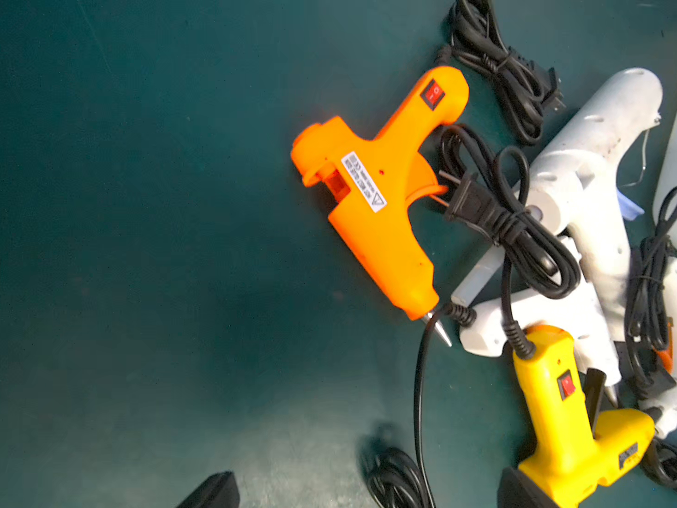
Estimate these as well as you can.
the orange hot melt glue gun gripper-relative location:
right by 0.1in, up by 2.7in, forward by 3.5in
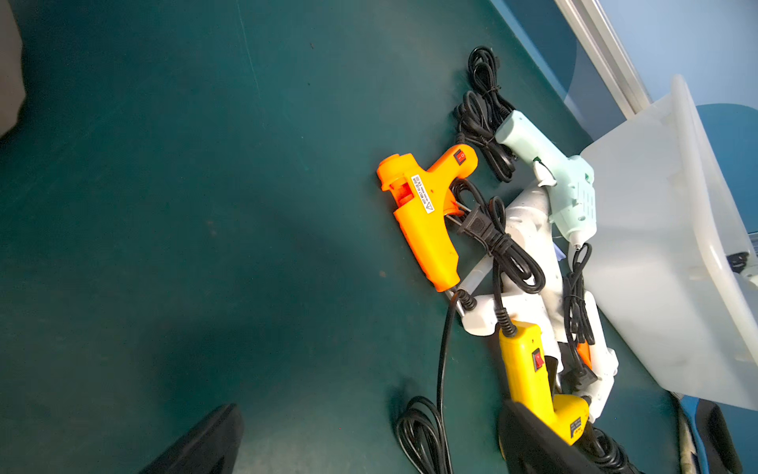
the orange gun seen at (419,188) gripper-relative location:
right by 1.2in, up by 1.6in, forward by 4.7in
